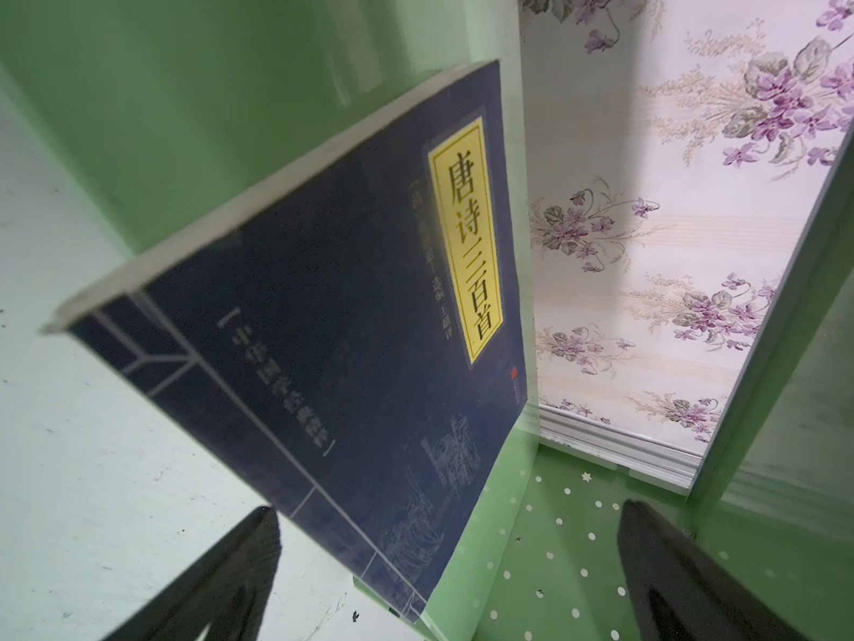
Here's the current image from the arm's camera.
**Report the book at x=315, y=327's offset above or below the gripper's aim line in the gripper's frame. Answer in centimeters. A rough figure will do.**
Up by 5 centimeters.

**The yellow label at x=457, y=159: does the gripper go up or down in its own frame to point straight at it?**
Up.

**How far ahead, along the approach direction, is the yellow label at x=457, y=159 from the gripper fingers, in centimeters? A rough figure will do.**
~7 centimeters.

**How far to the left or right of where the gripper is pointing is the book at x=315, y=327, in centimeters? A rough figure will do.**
Left by 3 centimeters.

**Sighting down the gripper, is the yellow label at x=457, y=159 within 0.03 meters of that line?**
No.

